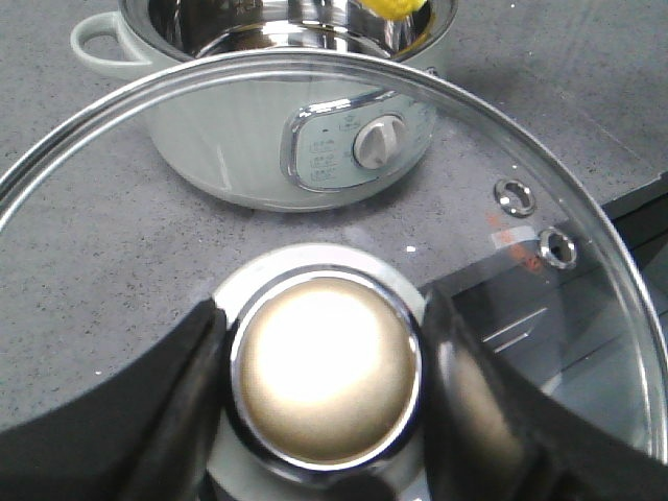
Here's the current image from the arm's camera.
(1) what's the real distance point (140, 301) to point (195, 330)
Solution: 278 mm
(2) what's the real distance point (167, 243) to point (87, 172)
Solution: 110 mm
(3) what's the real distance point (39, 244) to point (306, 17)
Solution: 306 mm
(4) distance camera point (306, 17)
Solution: 490 mm
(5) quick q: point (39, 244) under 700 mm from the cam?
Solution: yep
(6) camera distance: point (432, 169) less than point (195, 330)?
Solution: nope
